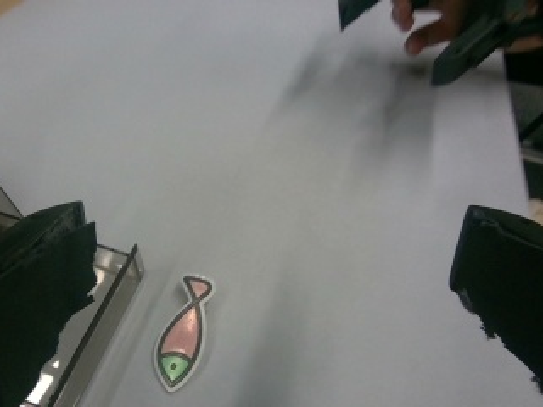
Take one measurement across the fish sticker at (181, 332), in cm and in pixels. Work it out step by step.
True size ≈ 2.1 cm
Opposite edges: (165, 327), (203, 340)
Apparent size = √((203 - 165)² + (340 - 327)²) = 40 px
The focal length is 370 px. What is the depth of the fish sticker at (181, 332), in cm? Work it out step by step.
Distance = focal length × true size / apparent size = 370 × 2.1 / 40 = 19.4 cm
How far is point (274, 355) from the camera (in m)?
0.185
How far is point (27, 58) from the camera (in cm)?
33.7
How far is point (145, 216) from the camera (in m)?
0.234
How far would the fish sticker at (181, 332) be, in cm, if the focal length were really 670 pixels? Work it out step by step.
Distance = focal length × true size / apparent size = 670 × 2.1 / 40 = 35.2 cm
